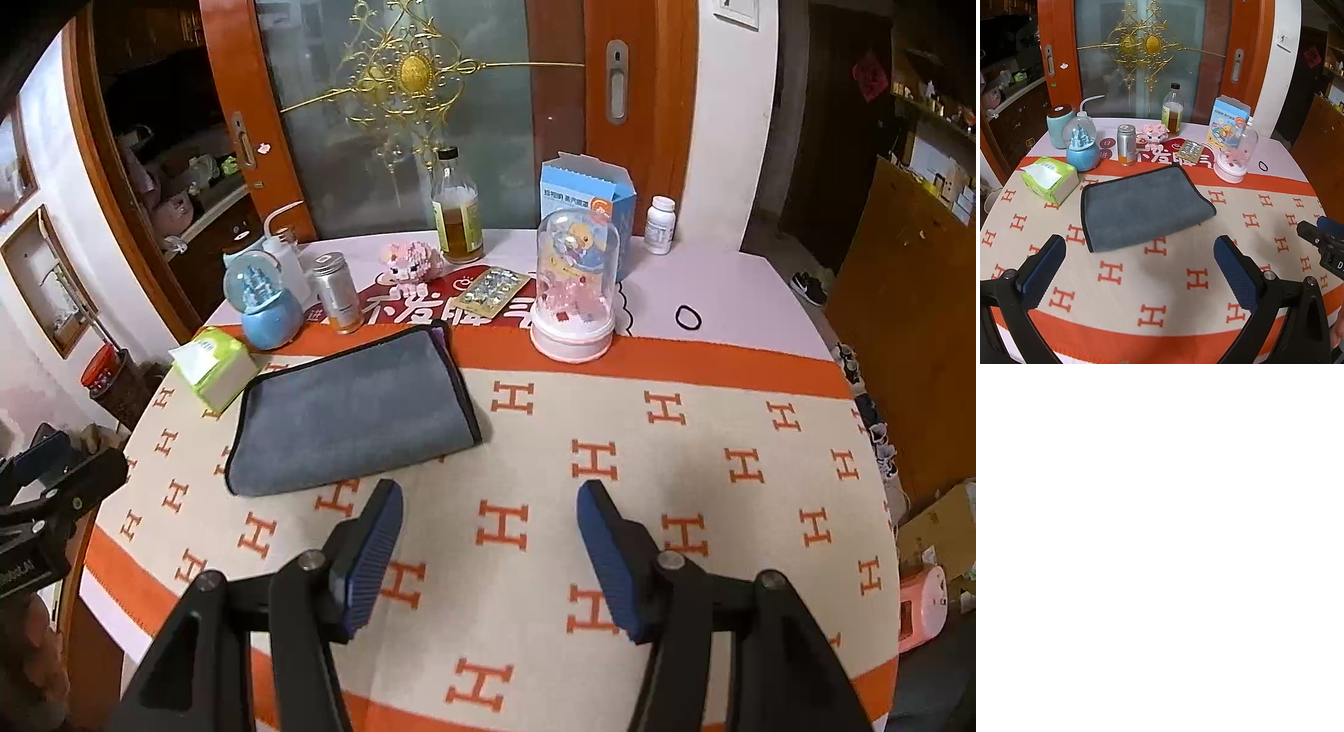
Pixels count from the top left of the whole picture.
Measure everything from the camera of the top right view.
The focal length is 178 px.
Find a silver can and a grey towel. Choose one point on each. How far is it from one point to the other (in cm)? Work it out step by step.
Silver can: at (1126, 150), depth ≈ 48.0 cm
Grey towel: at (1144, 206), depth ≈ 40.8 cm
Difference across the image ≈ 15.3 cm
Depth difference = 48.0 - 40.8 = 7.2 cm
Total distance = √(difference across the image² + depth difference²) = √(15.3² + 7.2²) = 16.9 cm
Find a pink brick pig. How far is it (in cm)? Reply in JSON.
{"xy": [1154, 132], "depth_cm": 53.2}
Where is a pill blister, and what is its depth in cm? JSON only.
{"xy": [1189, 151], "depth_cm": 56.7}
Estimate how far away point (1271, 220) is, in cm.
38.7
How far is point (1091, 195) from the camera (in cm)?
42.6
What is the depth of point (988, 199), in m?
1.102
